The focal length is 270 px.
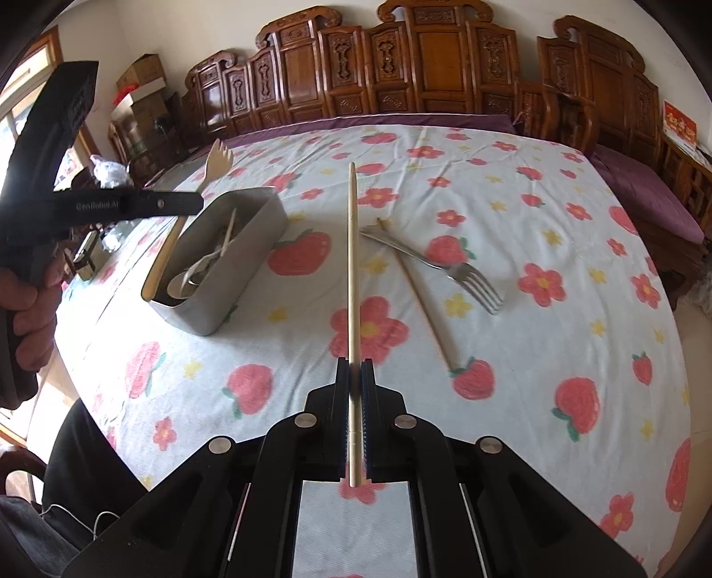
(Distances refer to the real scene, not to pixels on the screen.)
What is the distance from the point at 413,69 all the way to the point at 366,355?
1276 millimetres

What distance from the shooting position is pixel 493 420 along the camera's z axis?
0.549 feet

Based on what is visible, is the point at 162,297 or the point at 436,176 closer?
the point at 162,297

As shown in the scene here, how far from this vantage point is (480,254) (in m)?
0.27

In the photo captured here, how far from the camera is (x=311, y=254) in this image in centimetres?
31.4

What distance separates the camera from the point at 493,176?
363 millimetres

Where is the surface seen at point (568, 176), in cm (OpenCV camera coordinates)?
(39.1, -22.6, 34.7)

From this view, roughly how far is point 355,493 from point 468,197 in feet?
1.19

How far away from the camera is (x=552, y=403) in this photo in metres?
0.16

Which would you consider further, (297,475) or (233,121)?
(233,121)

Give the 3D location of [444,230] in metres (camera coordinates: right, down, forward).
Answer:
(0.104, -0.080, 0.298)

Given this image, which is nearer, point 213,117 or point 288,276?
point 288,276

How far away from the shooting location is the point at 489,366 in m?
0.19

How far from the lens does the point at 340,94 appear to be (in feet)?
3.49

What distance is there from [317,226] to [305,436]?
0.31m

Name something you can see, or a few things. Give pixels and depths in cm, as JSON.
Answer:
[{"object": "pale chopstick", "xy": [352, 266], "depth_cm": 16.1}, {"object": "brown chopstick", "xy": [418, 298], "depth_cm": 24.7}, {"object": "metal fork", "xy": [440, 266], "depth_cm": 26.3}, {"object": "tray", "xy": [249, 248], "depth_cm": 29.6}]

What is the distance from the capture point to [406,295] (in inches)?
9.94

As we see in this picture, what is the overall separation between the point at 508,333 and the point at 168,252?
0.30 m
